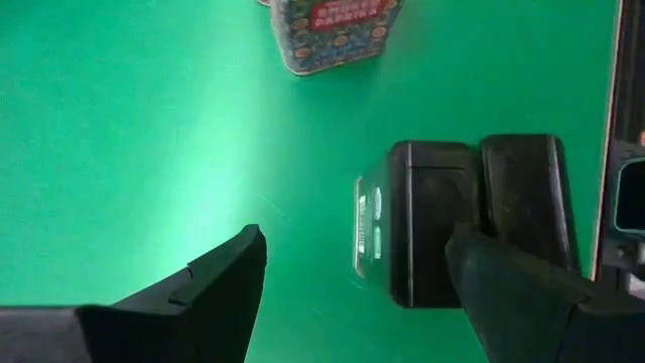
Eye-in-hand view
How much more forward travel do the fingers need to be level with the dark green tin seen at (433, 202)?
0.007m

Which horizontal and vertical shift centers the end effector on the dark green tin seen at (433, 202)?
0.027m to the right / 0.011m up

